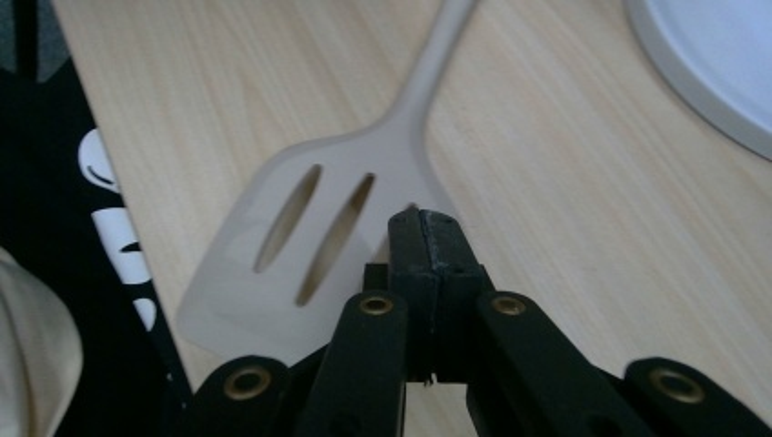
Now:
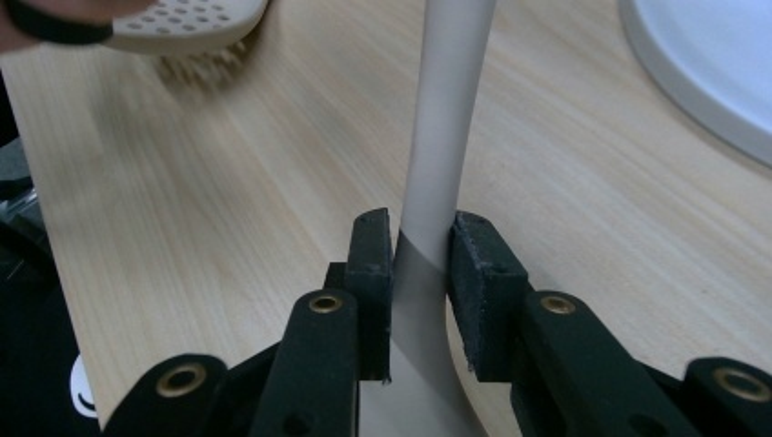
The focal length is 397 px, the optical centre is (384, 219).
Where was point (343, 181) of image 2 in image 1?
[372, 40]
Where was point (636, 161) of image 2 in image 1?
[606, 83]
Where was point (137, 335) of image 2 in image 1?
[159, 127]
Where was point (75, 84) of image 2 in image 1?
out of view
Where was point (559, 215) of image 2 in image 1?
[541, 108]
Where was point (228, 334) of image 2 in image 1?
[251, 142]
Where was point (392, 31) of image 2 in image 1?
out of view
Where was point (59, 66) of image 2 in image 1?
out of view
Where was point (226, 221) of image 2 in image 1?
[257, 48]
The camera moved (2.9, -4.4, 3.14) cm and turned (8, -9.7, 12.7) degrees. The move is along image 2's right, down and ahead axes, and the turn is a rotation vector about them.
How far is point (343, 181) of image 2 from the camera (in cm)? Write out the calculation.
Same point in image 1: (372, 40)
Lens distortion: small
Without the rotation = (372, 40) rotated by (-8, 9.7, -12.7) degrees = (407, 102)
Disparity in y = 102 − 181 = -79 px
Pixels from centre = 102 − 219 = -117 px
Depth = (focal length × move down − pixels from centre × move ahead) ÷ disparity = (397 × (-4.4) − (-117) × 3.14) ÷ (-79) = (-1746.8 − (-367.38)) ÷ (-79) = -1379.42 ÷ (-79) = 17.5 cm
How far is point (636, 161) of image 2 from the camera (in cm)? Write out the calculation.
Same point in image 1: (606, 83)
Lens distortion: small
Without the rotation = (606, 83) rotated by (-8, 9.7, -12.7) degrees = (657, 76)
Disparity in y = 76 − 161 = -85 px
Pixels from centre = 76 − 219 = -143 px
Depth = (focal length × move down − pixels from centre × move ahead) ÷ disparity = (397 × (-4.4) − (-143) × 3.14) ÷ (-85) = (-1746.8 − (-449.02)) ÷ (-85) = -1297.78 ÷ (-85) = 15.3 cm
